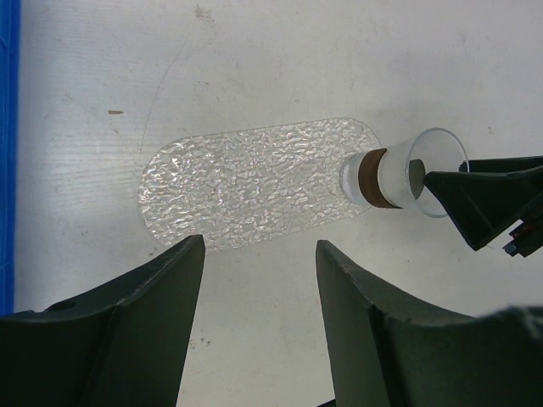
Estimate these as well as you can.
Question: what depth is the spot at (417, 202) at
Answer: 11.9 in

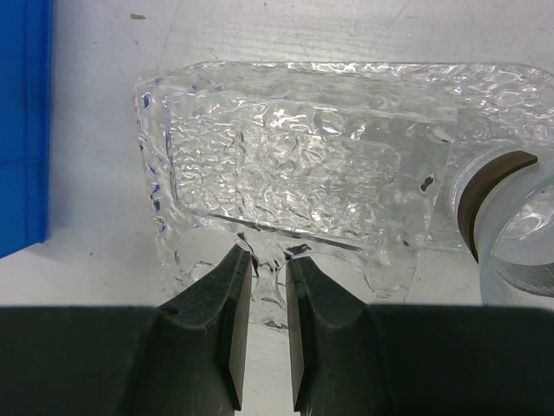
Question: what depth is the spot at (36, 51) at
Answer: 10.1 in

